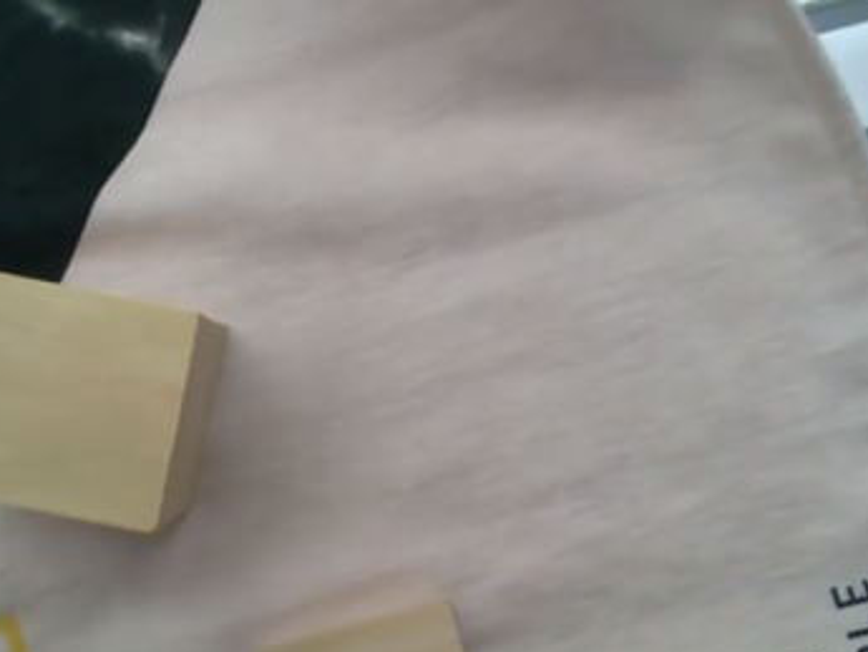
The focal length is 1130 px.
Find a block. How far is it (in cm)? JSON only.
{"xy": [84, 366], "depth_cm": 29.0}
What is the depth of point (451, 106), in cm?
33.9
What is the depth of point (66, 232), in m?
0.345
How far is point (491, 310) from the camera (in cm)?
34.2
